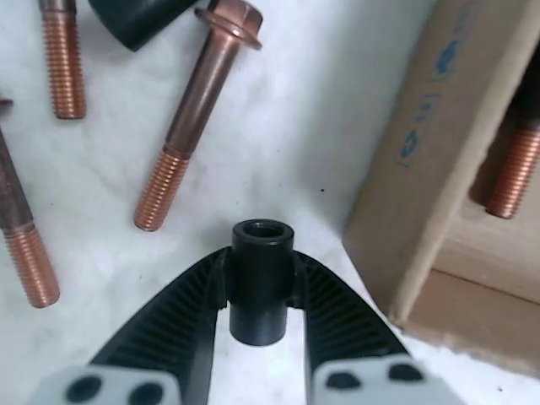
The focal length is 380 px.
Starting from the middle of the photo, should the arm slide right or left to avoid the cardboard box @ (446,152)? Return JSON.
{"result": "left"}
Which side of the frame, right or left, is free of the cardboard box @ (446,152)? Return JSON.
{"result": "left"}
